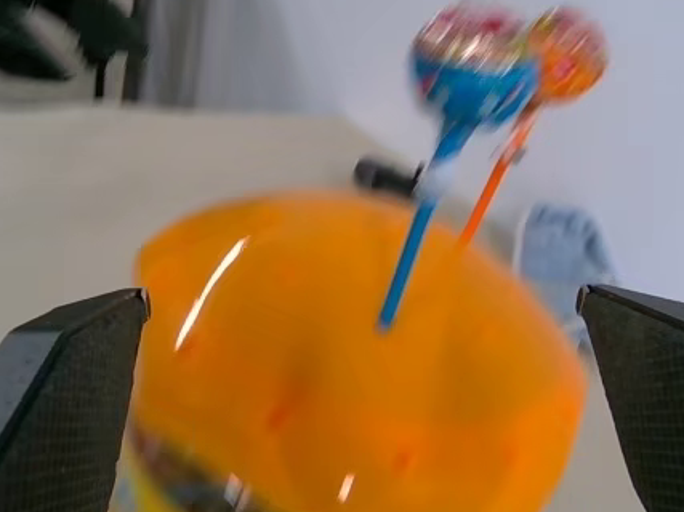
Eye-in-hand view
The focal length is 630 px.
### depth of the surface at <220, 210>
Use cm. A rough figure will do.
22 centimetres

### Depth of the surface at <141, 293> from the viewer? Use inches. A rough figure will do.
4 inches

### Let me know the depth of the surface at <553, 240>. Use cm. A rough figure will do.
67 centimetres

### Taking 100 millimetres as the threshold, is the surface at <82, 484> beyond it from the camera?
nope

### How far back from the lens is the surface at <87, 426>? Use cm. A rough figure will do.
8 centimetres

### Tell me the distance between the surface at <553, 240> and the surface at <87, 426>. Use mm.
649 millimetres

